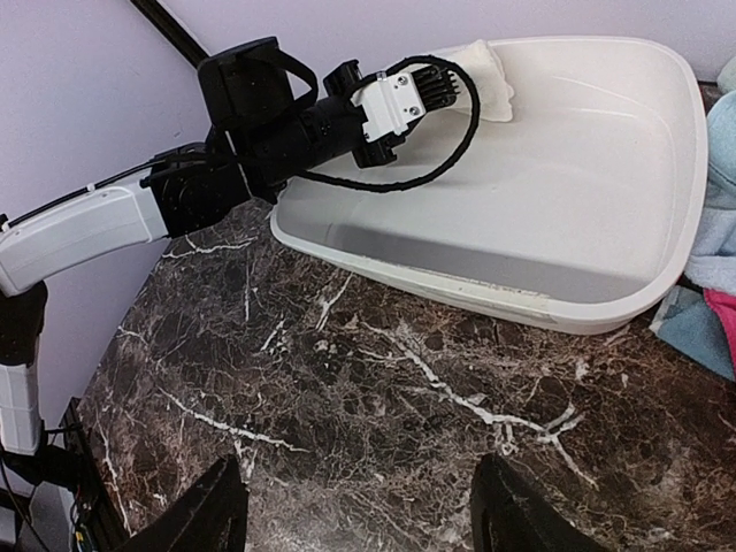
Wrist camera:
Please determine whether pixel x=158, y=84 is closer to the camera than pixel x=442, y=285. Answer: No
the camera and pixel x=30, y=236 more than 20 inches apart? Answer: No
For this image, determine the depth of pixel x=367, y=451. Use inches. Roughly is fine. Tell me briefly. Answer: Around 11 inches.
